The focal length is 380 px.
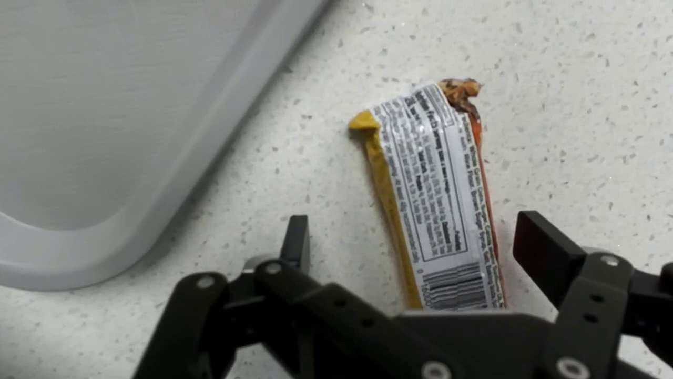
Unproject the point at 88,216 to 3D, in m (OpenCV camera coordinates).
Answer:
(-0.106, 0.013, 0.162)

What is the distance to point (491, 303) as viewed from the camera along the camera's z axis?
0.523 ft

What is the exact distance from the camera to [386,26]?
15.0 centimetres

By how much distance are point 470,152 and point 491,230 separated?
34 mm

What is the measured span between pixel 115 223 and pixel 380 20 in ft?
0.448

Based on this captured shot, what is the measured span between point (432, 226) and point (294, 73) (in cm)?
8.1

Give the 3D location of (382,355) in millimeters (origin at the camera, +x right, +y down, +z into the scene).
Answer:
(8, 32, 73)

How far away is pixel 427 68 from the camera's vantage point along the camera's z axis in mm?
155

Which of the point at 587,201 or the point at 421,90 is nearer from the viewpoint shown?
the point at 421,90

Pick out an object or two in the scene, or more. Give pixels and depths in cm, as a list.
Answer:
- grey tray [105, 106]: 14.9 cm
- bar [436, 195]: 14.5 cm

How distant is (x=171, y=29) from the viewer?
0.142 meters

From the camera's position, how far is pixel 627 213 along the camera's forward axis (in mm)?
179

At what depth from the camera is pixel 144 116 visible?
5.95 inches

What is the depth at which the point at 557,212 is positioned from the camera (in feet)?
0.580

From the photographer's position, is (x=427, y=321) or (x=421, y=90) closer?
(x=427, y=321)

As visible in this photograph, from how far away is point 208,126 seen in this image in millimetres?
140

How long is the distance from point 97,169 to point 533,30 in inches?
7.27

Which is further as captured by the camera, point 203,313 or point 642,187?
point 642,187
